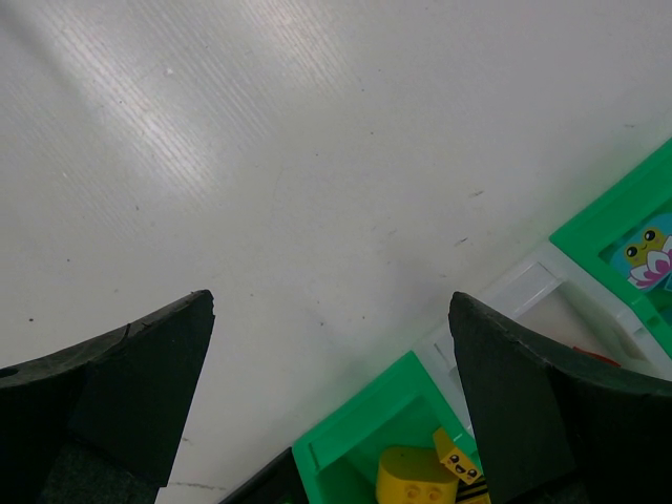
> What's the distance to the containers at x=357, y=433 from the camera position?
29.2 cm
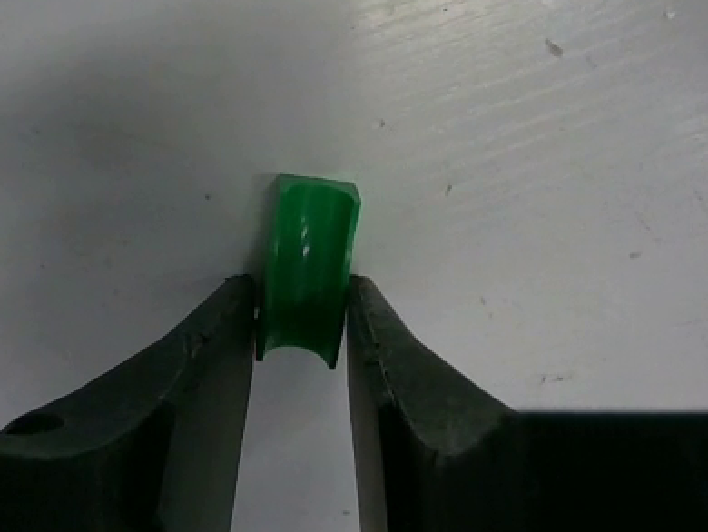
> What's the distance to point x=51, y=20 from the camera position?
12.1 cm
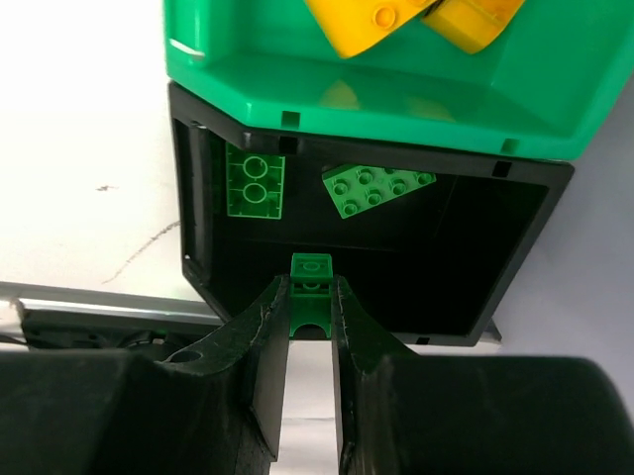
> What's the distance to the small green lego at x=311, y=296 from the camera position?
13.8 cm
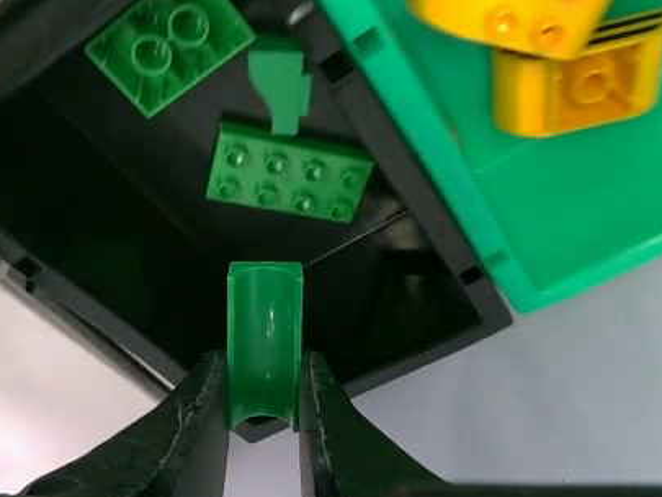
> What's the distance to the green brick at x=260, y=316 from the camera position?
13.6 cm
